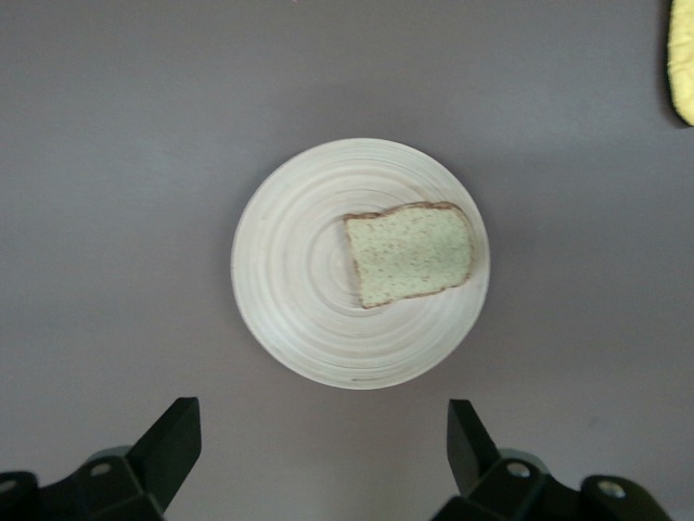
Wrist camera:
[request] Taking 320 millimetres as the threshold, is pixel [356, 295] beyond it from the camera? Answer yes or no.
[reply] yes
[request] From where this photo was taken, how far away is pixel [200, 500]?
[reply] Roughly 596 millimetres from the viewpoint.
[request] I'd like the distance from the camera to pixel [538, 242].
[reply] The camera is 542 millimetres from pixel [538, 242].
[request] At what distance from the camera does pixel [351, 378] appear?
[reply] That's 532 millimetres.
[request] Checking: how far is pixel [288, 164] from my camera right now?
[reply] Maybe 470 millimetres.
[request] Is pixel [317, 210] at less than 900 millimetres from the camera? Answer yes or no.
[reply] yes
